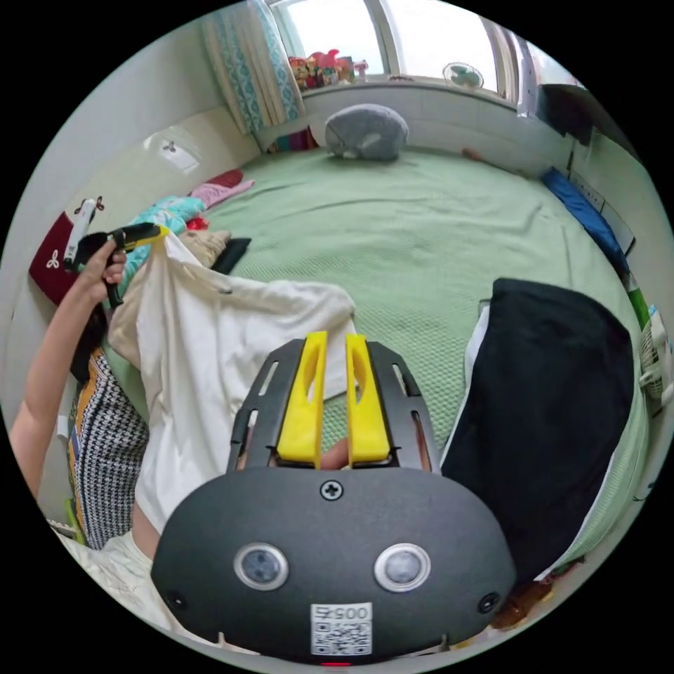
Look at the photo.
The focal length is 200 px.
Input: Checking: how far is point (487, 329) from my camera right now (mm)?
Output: About 241 mm
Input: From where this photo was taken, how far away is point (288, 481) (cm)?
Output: About 4.6 cm
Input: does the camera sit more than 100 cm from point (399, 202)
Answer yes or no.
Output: No
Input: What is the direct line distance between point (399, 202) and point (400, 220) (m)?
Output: About 0.146 m
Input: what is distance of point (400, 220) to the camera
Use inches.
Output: About 18.0 in
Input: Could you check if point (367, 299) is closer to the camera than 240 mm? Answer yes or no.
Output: No
